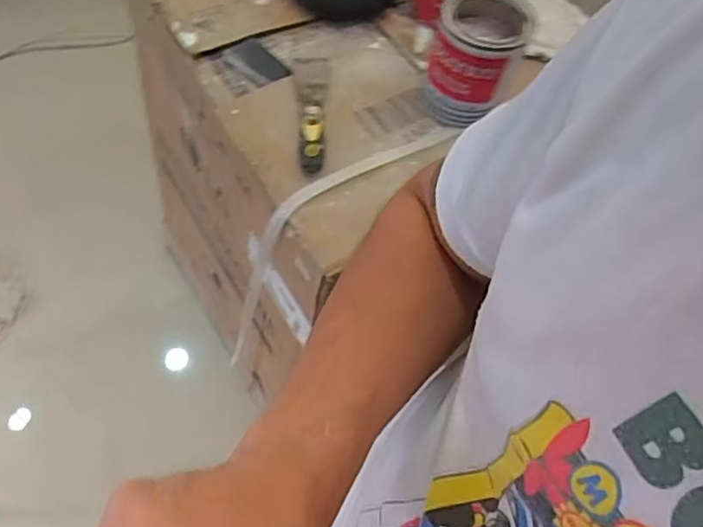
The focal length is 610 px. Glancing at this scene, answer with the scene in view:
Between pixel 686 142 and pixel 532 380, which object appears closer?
pixel 686 142

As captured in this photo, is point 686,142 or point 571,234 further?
point 571,234

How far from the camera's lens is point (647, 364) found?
0.218m

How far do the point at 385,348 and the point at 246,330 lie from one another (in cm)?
85.5

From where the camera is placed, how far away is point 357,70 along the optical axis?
0.837 metres

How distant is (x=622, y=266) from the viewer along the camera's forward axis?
8.98 inches

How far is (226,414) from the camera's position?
55.45 inches

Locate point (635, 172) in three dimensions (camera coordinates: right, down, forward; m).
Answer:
(0.099, -0.032, 0.229)

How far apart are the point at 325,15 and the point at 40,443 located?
3.751ft

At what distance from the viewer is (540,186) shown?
0.880 ft

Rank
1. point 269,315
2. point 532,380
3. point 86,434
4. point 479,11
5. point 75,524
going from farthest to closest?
1. point 86,434
2. point 75,524
3. point 269,315
4. point 479,11
5. point 532,380

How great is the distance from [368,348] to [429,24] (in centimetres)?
69.4

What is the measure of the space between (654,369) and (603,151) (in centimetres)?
8.1

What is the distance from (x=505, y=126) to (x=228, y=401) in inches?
48.97

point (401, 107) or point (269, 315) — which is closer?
point (401, 107)

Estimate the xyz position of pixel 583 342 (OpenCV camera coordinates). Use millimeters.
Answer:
(85, 30, 241)

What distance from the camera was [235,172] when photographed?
83.5 centimetres

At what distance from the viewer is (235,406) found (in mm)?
1426

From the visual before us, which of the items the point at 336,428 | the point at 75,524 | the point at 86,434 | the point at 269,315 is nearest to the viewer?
the point at 336,428

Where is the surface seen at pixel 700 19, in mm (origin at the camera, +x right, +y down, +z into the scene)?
(113, -80, 214)

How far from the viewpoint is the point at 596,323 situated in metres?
0.236

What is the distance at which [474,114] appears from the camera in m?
0.782

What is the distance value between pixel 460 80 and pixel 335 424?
0.543 metres
